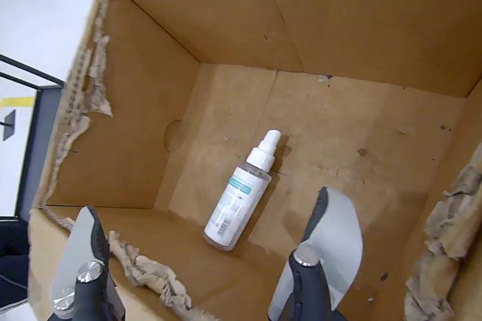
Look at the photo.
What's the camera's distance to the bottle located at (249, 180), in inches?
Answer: That's 10.3 inches.
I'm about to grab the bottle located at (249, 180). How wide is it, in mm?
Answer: About 38 millimetres.
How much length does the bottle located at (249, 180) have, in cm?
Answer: Best guess, 14.1 centimetres.
